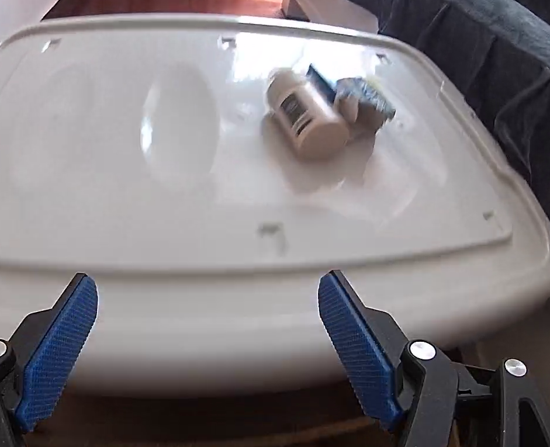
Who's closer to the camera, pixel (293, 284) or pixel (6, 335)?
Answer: It looks like pixel (6, 335) is nearer.
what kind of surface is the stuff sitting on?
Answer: A glossy white surface with rounded corners
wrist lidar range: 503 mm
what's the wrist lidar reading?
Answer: 503 mm
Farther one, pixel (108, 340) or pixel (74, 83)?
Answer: Pixel (74, 83).
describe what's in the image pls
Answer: A small pale bottle lies next to a crumpled silvery item and something blue on a glossy white surface, with two blue gripper fingers in the foreground and dark fabric at the upper right.
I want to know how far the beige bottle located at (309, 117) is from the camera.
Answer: Roughly 277 mm from the viewpoint.
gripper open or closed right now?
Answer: The gripper is open.
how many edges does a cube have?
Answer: 12 edges
